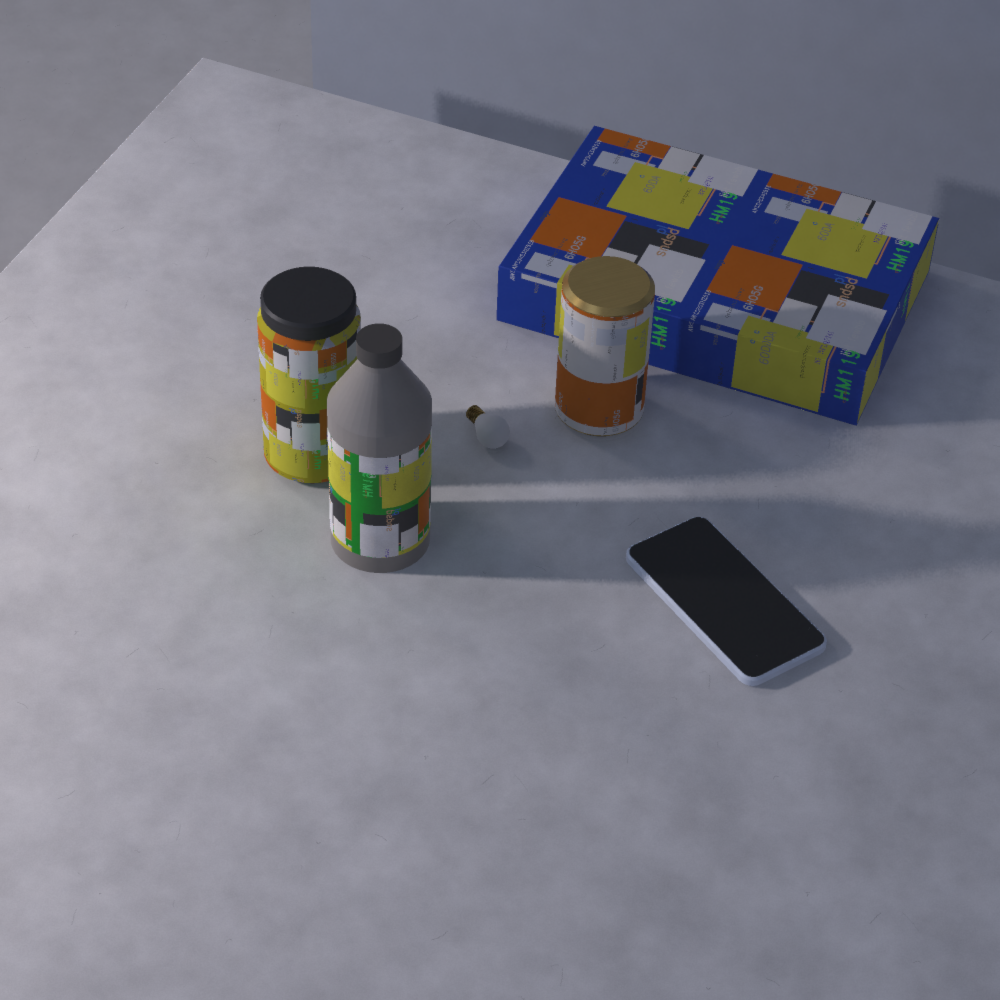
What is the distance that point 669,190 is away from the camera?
1.91m

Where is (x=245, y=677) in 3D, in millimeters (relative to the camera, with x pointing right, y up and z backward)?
(-168, -117, -1608)

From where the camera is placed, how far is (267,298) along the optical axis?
165.5 cm

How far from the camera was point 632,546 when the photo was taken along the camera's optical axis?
169.5 centimetres

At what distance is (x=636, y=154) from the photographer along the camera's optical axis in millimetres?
1947

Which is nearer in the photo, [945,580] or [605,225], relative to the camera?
[945,580]

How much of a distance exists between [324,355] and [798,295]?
0.39 meters

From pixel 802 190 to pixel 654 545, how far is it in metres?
0.38

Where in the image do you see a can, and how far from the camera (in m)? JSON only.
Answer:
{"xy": [604, 345], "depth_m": 1.721}

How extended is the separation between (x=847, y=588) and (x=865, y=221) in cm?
35.0

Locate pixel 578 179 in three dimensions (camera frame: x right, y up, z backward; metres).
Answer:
(0.062, 0.252, -1.921)

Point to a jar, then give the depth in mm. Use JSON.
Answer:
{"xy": [303, 365], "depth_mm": 1657}

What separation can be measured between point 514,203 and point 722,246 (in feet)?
0.67

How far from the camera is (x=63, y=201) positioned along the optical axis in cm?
320.0

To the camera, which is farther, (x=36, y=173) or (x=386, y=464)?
(x=36, y=173)

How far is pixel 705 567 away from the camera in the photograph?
1.68 meters

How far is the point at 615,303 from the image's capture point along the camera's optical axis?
170.6 cm

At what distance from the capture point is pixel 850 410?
179.5 centimetres

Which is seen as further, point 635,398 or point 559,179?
point 559,179
